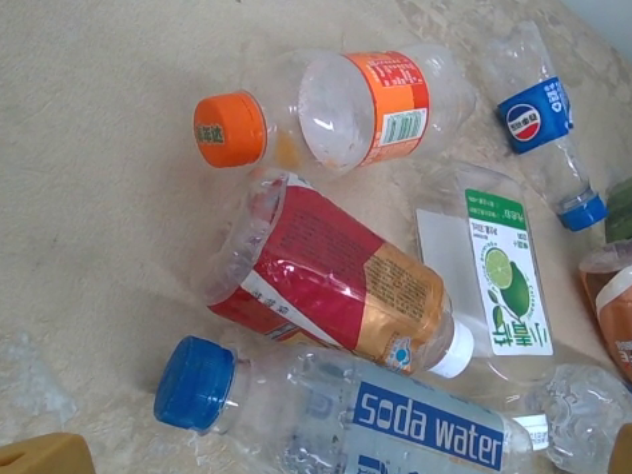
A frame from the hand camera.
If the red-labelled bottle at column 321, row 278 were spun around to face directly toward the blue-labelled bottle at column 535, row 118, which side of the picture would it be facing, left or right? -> right
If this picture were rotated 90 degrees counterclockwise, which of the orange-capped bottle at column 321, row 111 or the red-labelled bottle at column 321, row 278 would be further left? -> the orange-capped bottle
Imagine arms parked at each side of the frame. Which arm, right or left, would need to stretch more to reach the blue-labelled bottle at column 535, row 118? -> left
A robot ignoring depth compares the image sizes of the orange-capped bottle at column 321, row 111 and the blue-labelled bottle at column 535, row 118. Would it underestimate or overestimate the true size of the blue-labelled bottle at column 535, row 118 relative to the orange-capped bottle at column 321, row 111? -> underestimate
